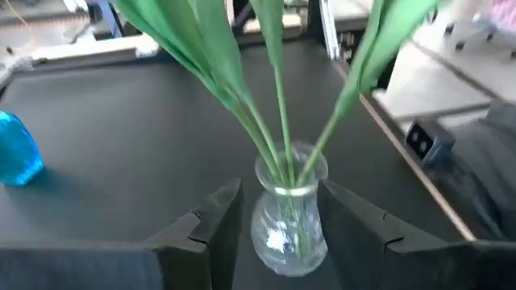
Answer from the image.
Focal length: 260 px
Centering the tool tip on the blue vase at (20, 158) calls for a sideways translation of 346 millimeters to the left.
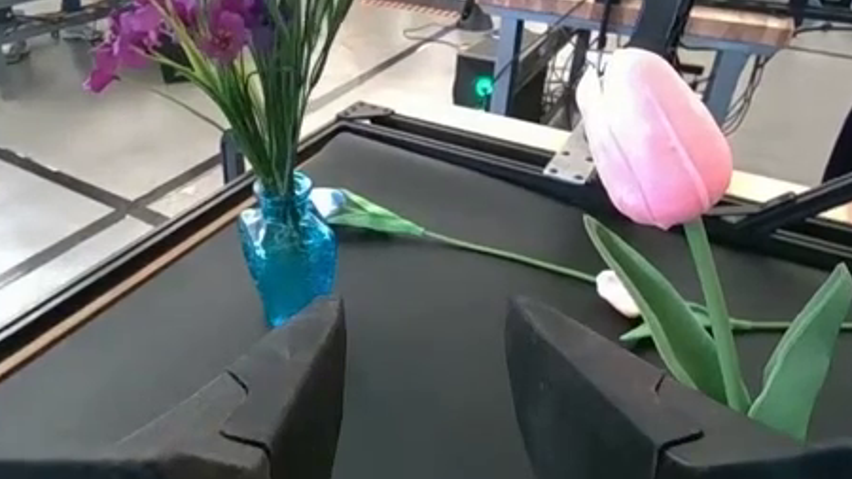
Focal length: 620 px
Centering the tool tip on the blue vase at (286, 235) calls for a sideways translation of 82 millimeters to the left.
